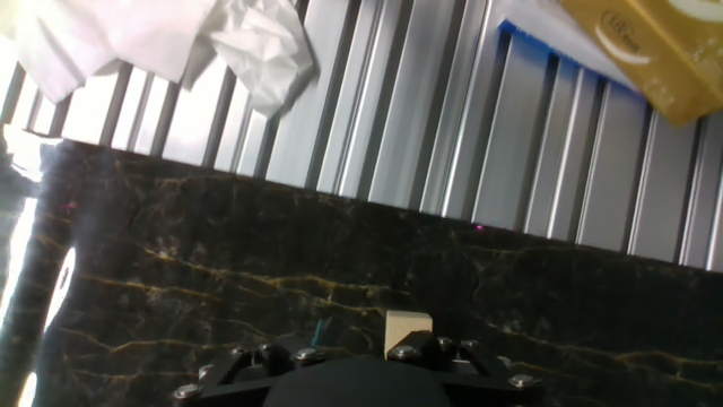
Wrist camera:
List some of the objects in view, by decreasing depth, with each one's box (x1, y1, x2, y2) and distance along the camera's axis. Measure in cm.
1. white paper sheet: [0, 0, 115, 103], 39.1 cm
2. crumpled white tissue: [0, 0, 313, 115], 39.1 cm
3. white paper sheet: [75, 0, 216, 83], 38.7 cm
4. crumpled white tissue: [496, 0, 636, 89], 36.7 cm
5. yellow tissue package: [558, 0, 723, 125], 30.4 cm

